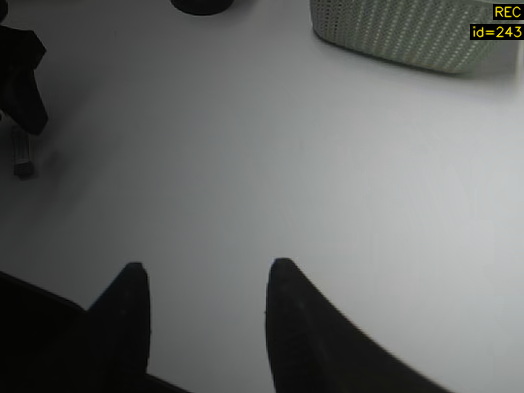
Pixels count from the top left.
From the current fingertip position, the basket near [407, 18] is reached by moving 7.1 in to the right, 1.7 in up and 13.6 in forward.
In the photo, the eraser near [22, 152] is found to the left of the gripper.
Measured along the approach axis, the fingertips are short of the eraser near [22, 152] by 10.9 in.
